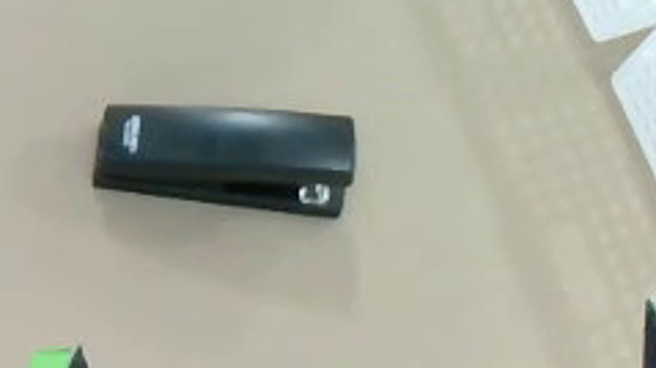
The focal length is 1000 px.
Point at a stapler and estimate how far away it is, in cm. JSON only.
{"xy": [226, 157], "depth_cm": 42.7}
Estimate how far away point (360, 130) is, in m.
0.502
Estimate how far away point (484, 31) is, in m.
0.545
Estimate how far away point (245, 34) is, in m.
0.508
